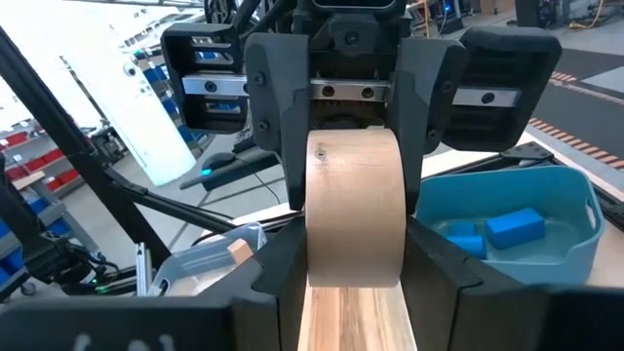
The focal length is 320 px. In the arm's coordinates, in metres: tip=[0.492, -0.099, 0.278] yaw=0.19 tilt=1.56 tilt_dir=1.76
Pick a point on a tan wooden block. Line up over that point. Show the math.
Tan wooden block: pixel (353, 204)
Going straight down, the gripper lands at: (346, 232)
Gap right in the image ≈ 0.006 m
Gap up in the image ≈ -0.006 m, after correcting for the viewing angle (in raw pixels, the point is above the landing spot)
Image right, in the arm's axes = (cos(yaw), sin(yaw)) = (cos(0.19), sin(0.19)) = (0.982, 0.189)
Image up, in the arm's axes = (-sin(yaw), cos(yaw)) = (-0.189, 0.982)
Move = gap right * image right + gap up * image up = 0.006 * (0.982, 0.189) + (-0.006) * (-0.189, 0.982) = (0.007, -0.005) m
Goal = tip + move = (0.492, -0.099) + (0.007, -0.005) = (0.499, -0.104) m
Length of the move = sqrt(0.007^2 + (-0.005)^2) = 0.009 m
Lined up to begin with (within 0.02 m)? 0.009 < 0.02, so yes
